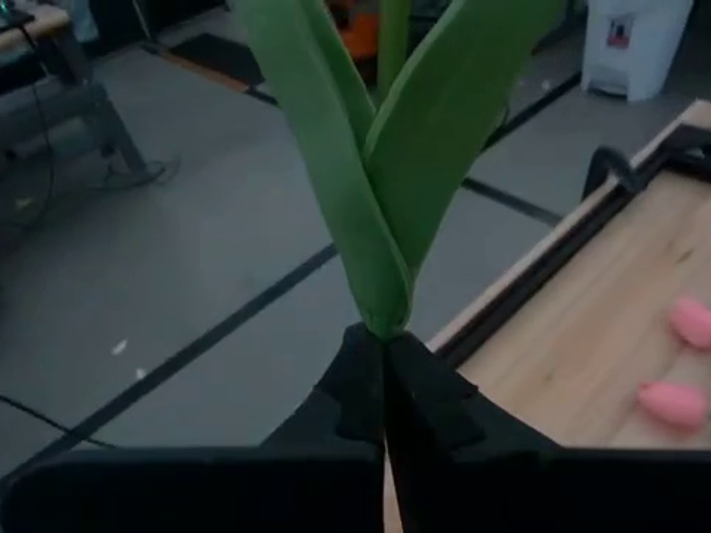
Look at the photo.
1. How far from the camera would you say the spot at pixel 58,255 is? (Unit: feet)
About 7.3 ft from the camera.
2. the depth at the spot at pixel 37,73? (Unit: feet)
Approximately 7.5 ft.
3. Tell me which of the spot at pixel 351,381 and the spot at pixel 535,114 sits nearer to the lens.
The spot at pixel 351,381 is the nearer one.
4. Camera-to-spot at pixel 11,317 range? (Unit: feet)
Looks like 6.4 ft.
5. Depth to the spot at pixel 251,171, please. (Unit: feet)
It's about 8.0 ft away.
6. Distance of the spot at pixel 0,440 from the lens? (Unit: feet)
Looks like 5.0 ft.
